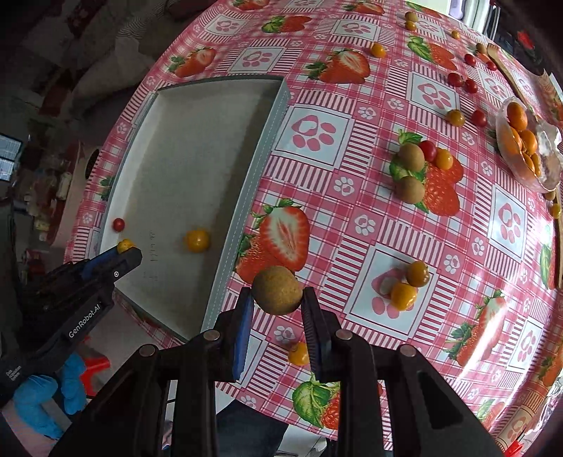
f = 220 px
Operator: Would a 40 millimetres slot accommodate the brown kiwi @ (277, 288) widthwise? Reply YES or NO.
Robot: YES
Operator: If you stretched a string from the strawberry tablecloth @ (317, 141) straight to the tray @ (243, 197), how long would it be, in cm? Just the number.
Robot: 9.7
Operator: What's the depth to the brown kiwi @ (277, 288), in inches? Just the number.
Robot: 4.2
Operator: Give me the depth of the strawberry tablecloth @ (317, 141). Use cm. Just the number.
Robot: 20.2
